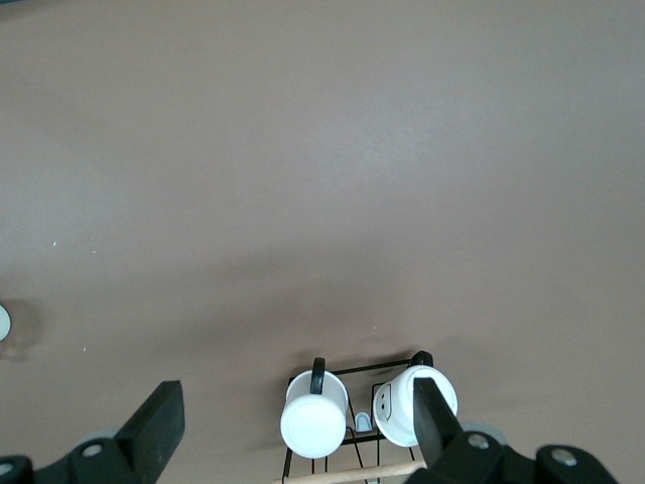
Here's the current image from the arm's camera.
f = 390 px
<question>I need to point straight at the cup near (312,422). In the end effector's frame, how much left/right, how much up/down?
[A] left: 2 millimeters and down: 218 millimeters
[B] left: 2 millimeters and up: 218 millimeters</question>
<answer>[A] left: 2 millimeters and down: 218 millimeters</answer>
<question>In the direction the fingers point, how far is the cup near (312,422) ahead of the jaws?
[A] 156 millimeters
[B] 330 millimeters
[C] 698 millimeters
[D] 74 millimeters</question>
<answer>[B] 330 millimeters</answer>
